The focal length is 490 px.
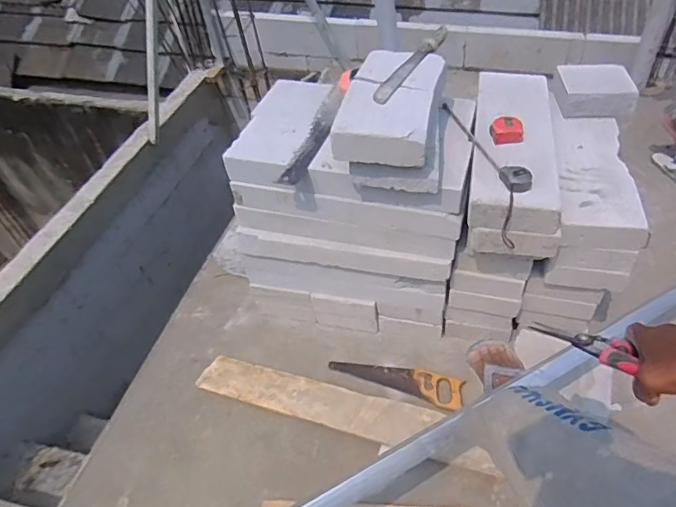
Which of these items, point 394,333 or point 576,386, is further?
point 394,333

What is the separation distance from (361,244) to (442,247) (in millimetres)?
223

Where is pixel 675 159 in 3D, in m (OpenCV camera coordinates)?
(1.515, -0.424, 2.056)

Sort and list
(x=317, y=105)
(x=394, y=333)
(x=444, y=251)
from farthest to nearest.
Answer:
(x=394, y=333)
(x=317, y=105)
(x=444, y=251)

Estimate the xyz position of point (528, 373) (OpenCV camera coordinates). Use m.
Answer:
(0.377, 0.238, 0.943)

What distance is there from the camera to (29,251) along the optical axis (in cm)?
228.0

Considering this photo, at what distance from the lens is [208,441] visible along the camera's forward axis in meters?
1.42

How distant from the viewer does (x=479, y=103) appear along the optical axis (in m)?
1.35

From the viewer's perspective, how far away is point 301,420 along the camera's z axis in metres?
1.40

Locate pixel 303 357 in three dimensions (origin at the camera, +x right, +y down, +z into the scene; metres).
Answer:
(-0.108, 0.332, 1.612)

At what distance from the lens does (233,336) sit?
5.519 ft

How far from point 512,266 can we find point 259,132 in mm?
760

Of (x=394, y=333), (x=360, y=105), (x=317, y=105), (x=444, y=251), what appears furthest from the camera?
(x=394, y=333)

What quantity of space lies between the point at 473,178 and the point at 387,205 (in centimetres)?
21.9

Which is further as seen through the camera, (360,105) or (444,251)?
(444,251)

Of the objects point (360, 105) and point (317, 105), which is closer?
point (360, 105)

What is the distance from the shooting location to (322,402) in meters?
1.42

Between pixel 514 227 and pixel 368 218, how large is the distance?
1.206 feet

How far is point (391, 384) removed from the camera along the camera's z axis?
1.46 m

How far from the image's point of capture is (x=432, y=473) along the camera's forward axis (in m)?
1.24

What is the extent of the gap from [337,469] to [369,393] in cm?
21.5

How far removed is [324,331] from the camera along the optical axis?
5.296 feet

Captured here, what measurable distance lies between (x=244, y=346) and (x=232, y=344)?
4.0 centimetres
